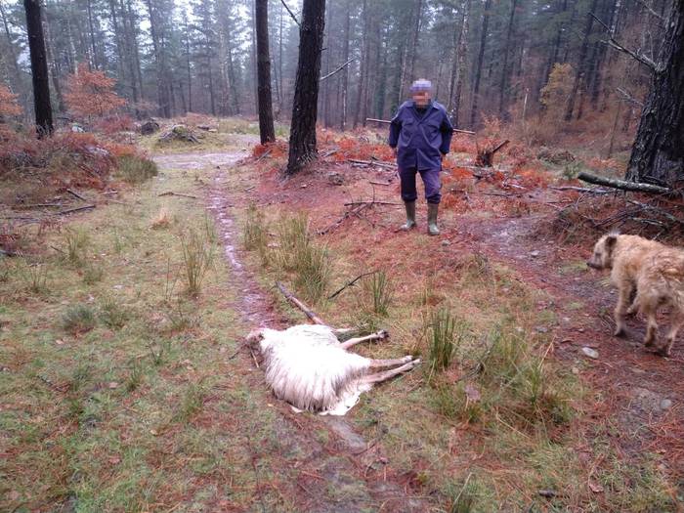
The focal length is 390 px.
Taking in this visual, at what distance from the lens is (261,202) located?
8289mm

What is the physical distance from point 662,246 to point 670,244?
1415mm

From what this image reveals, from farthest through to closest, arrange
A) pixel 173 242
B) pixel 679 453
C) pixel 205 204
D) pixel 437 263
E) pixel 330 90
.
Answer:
pixel 330 90, pixel 205 204, pixel 173 242, pixel 437 263, pixel 679 453

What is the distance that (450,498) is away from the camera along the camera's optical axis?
189cm

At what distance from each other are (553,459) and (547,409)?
1.02ft

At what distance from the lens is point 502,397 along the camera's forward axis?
7.88ft

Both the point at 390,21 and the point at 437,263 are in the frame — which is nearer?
the point at 437,263

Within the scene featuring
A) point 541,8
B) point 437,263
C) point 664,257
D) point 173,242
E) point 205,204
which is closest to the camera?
point 664,257

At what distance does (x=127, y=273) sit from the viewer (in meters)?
4.77

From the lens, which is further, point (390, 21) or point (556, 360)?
point (390, 21)

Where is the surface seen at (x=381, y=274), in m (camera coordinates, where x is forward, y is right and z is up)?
(3.78, 0.39, -0.17)

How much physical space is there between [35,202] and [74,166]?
1.95 metres

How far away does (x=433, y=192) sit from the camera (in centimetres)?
513

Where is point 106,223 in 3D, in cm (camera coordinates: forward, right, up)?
(645, -394, 55)

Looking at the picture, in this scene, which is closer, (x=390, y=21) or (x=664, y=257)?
(x=664, y=257)

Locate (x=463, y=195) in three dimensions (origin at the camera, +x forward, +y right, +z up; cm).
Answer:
(687, 216, 108)

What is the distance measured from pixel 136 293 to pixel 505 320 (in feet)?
12.2

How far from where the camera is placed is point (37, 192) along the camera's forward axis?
7430 millimetres

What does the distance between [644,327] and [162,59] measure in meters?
47.8

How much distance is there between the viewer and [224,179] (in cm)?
1076

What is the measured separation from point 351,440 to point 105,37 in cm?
5109

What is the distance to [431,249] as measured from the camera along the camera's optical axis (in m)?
4.88

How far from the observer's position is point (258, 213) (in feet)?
23.3
